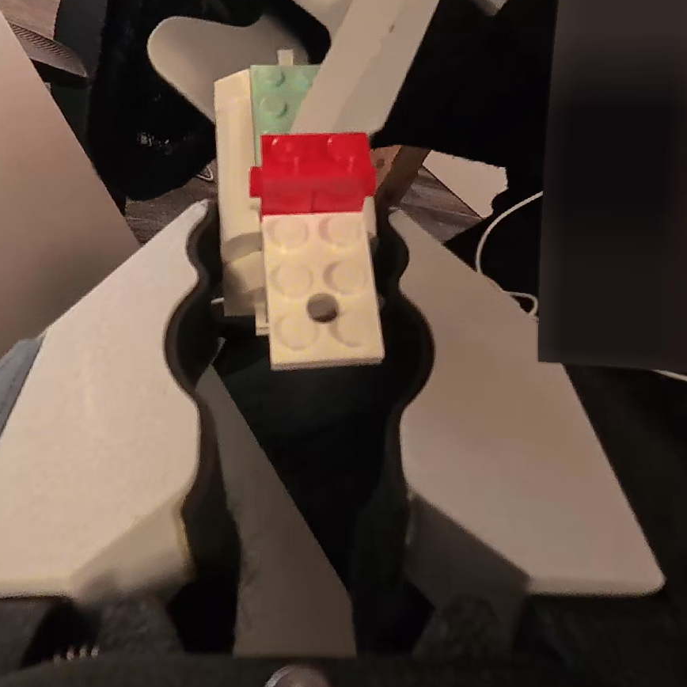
What is the direct line distance between pixel x=301, y=628 and pixel x=228, y=121, in cm? Digits only.
16.3
Tell me how far into the scene pixel x=336, y=142 sits, measured from the camera. In cm, please. Digits only.
10.2
What's the depth of pixel x=399, y=624 in this frame, in cm? Digits only.
28.3
Which is at less depth: pixel x=79, y=232 or pixel x=416, y=14?
pixel x=416, y=14
